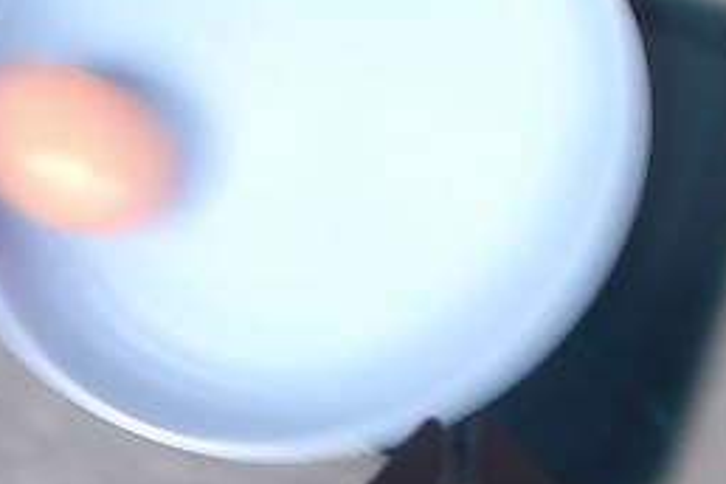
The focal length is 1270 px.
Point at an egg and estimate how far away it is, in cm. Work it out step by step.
Position in the image: (57, 139)
Endpoints: (71, 66), (71, 232)
Apparent size = 232 - 66 = 166 px
True size ≈ 4.7 cm
Depth = focal length · true size / apparent size = 1270 · 4.7 / 166 = 36.0 cm
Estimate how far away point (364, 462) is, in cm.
36.2
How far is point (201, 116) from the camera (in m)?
0.387
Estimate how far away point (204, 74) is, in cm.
39.0
